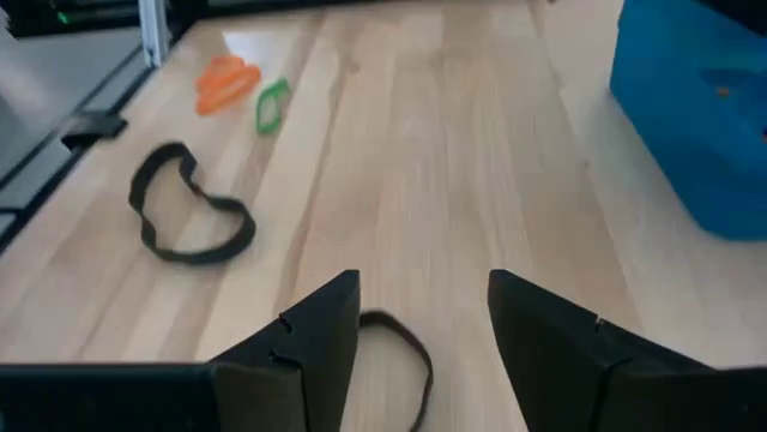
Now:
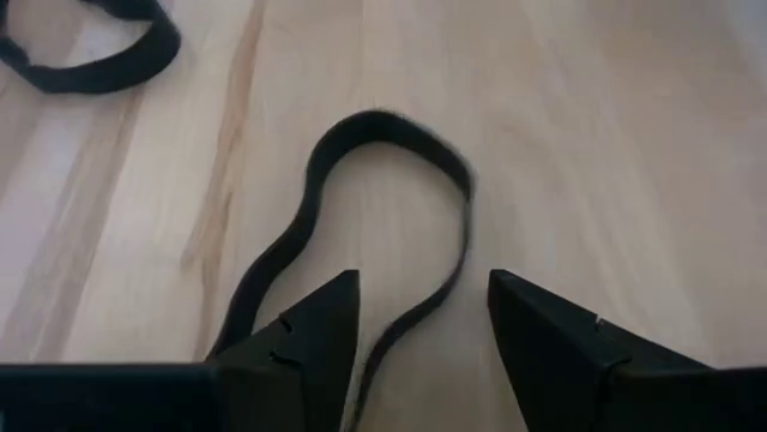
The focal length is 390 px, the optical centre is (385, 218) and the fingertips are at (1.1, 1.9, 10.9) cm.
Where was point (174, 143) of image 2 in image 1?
[245, 306]
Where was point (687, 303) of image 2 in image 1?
out of view
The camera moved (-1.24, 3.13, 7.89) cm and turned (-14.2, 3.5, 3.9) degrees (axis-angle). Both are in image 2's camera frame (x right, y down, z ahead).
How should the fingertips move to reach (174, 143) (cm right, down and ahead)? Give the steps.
In image 1: (245, 306)
Lens distortion: small
Without the rotation = (245, 306) rotated by (14.2, -3.5, -3.9) degrees = (225, 219)
Shift in y = 219 - 143 = 76 px
Pixels from centre = 219 - 218 = 1 px
Depth = (focal length · move down - pixels from centre · move ahead) / shift = (390 · 3.13 - 1 · 7.89) / 76 = (1220.7 - 7.89) / 76 = 1212.81 / 76 = 16.0 cm
Right of the camera = (x - centre x) · depth / focal length = (174 - 385) · 16.0 / 390 = -8.7 cm
Down from the camera = (y - centre y) · depth / focal length = (143 - 218) · 16.0 / 390 = -3.1 cm
Offset = (right, down, depth) - fingertips = (-8.7, -3.1, 16.0) - (1.1, 1.9, 10.9) = (-9.8, -5.0, 5.1) cm
Is that point where the fingertips would close? no
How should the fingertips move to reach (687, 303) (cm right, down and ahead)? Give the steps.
In image 1: out of view, so can't triangulate
Depth by eye ≈ 10.8 cm
Right of the camera = (x - centre x) · depth / focal length = (687 - 385) · 10.8 / 390 = 8.4 cm
Down from the camera = (y - centre y) · depth / focal length = (303 - 218) · 10.8 / 390 = 2.4 cm
Offset = (right, down, depth) - fingertips = (8.4, 2.4, 10.8) - (1.1, 1.9, 10.9) = (7.3, 0.5, -0.1) cm
Is that point where the fingertips would close? no
